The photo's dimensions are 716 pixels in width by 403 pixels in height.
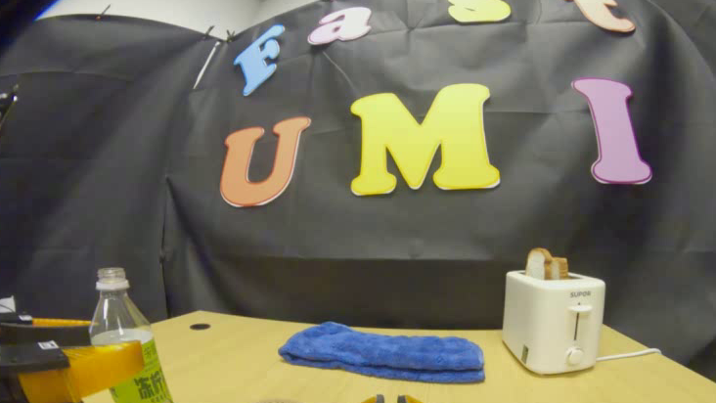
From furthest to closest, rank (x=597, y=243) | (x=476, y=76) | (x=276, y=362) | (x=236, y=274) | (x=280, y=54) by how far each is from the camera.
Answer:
(x=280, y=54) > (x=236, y=274) > (x=476, y=76) > (x=597, y=243) > (x=276, y=362)

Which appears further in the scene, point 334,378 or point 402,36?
point 402,36

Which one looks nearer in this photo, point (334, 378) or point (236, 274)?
point (334, 378)

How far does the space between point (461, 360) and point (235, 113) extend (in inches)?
44.88

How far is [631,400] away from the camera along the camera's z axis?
0.630 feet

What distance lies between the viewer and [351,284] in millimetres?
730

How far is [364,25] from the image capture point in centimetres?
97.0

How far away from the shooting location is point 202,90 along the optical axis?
1173mm

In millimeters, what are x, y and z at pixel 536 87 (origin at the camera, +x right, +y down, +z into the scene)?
(433, -359, 662)

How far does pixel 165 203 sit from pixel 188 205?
0.138m

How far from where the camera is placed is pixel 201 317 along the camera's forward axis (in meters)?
0.778

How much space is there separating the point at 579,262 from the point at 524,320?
0.263m

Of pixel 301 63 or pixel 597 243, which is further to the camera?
pixel 301 63

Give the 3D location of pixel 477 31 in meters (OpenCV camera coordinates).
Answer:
(0.333, -0.621, 0.785)

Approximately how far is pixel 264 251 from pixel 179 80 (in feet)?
3.264

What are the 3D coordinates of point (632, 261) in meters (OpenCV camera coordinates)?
(0.597, 0.114, 0.478)

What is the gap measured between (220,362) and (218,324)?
0.299 metres

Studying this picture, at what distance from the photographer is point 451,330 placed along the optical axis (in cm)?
63.5

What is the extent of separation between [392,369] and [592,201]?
564 millimetres

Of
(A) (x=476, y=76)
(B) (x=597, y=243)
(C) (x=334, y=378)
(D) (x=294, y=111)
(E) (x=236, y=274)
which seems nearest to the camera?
(C) (x=334, y=378)

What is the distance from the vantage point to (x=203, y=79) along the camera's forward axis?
1.198 meters

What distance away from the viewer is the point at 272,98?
3.381 ft

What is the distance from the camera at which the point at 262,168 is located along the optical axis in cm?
94.1
